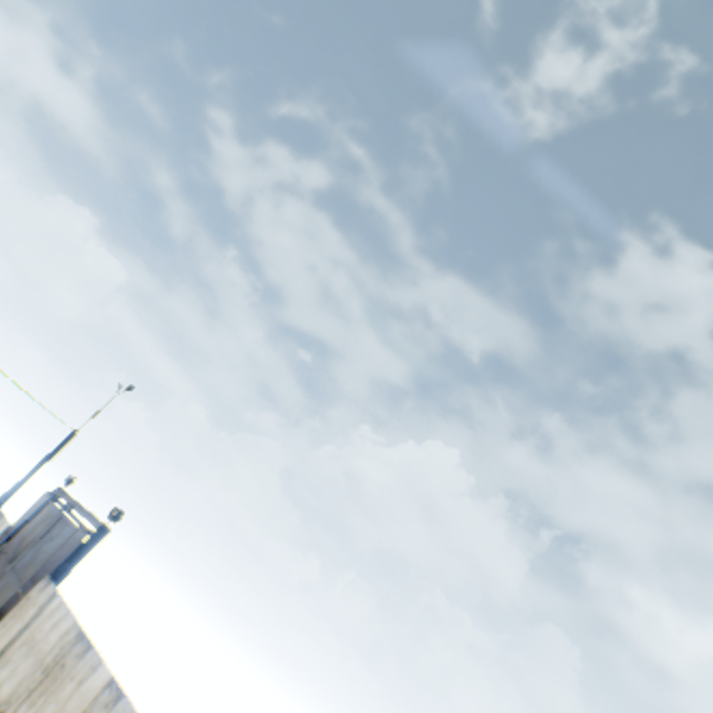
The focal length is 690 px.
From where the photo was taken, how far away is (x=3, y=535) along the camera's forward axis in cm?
3946

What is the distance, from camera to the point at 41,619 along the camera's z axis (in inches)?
1071

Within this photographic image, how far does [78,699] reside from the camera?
2125 cm

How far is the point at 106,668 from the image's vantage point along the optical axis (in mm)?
21443

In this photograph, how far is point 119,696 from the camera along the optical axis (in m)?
19.9

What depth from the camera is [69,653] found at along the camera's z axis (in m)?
23.7

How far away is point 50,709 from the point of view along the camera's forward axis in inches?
860

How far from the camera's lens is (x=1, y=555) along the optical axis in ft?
123

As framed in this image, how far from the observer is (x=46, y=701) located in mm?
22402
